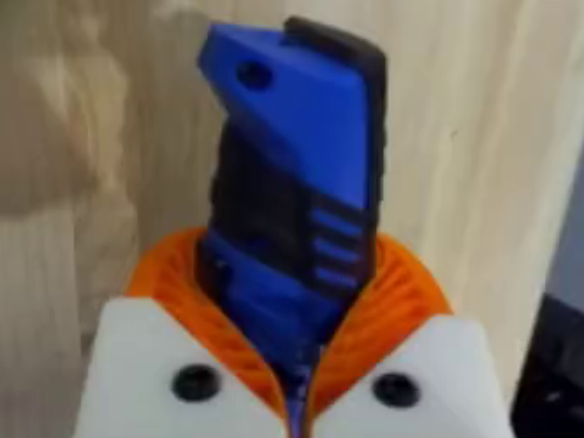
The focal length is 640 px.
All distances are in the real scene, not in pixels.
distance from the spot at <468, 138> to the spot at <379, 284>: 18.3 centimeters
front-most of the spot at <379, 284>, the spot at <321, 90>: The spot at <321, 90>
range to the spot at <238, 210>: 16.5 centimeters
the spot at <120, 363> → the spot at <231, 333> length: 2.8 centimeters
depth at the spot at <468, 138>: 33.2 centimeters
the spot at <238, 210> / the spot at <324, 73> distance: 4.1 centimeters
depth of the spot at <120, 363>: 14.2 centimeters
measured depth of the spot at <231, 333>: 15.8 centimeters
